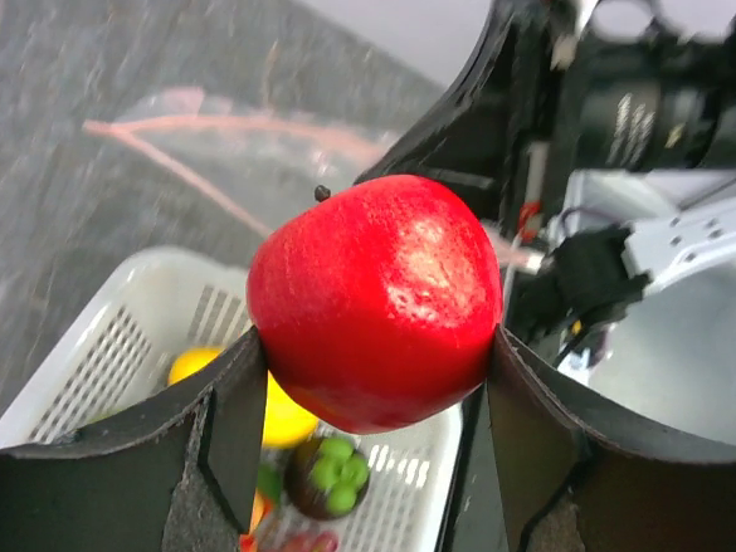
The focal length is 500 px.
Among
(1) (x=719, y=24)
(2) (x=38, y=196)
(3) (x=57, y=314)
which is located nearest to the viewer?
(3) (x=57, y=314)

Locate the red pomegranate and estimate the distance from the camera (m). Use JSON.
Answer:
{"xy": [375, 301], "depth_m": 0.115}

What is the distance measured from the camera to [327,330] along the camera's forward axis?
0.388 feet

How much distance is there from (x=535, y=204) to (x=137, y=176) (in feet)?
1.24

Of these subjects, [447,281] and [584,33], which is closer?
[447,281]

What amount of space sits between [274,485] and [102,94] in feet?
1.29

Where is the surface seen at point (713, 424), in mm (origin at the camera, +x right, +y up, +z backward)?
(444, -191, -608)

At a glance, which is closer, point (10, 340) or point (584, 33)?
point (584, 33)

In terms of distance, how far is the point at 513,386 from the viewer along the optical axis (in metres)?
0.11

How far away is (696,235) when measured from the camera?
40.8cm

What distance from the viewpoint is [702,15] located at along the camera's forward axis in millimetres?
538

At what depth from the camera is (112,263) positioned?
1.383ft

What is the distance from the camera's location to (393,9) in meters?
0.63

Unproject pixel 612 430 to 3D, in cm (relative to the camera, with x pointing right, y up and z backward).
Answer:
(3.7, -2.4, -7.3)

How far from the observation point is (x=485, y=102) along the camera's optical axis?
21.0 cm

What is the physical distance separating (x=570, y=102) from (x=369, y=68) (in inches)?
18.85

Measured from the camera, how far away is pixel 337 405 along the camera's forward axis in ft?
0.42

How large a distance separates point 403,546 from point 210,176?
14.41 inches
